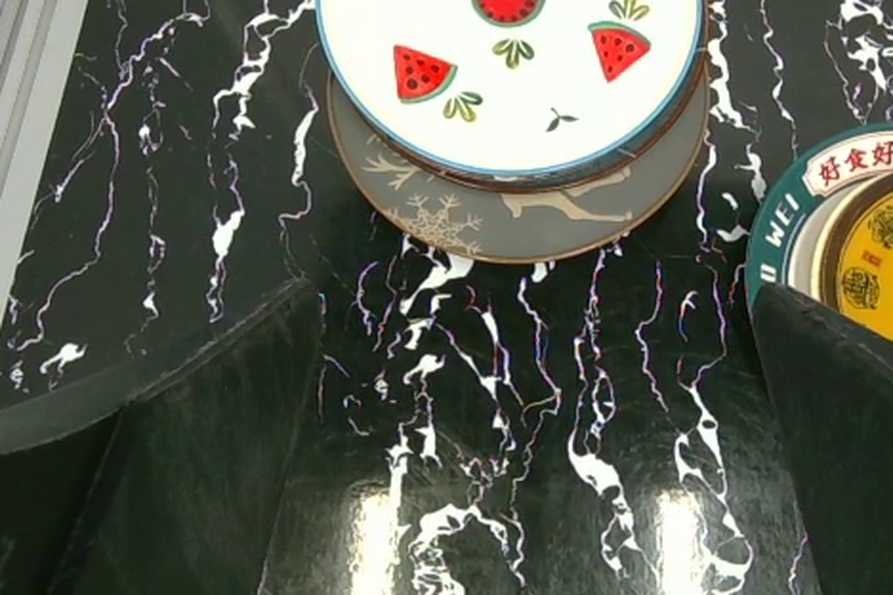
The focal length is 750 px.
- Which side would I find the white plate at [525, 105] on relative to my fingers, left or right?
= left
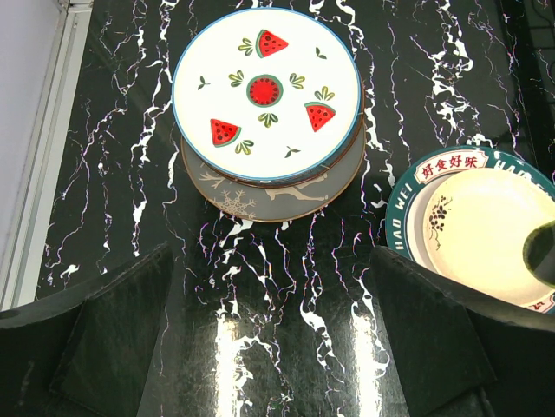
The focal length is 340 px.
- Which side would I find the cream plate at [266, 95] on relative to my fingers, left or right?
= left
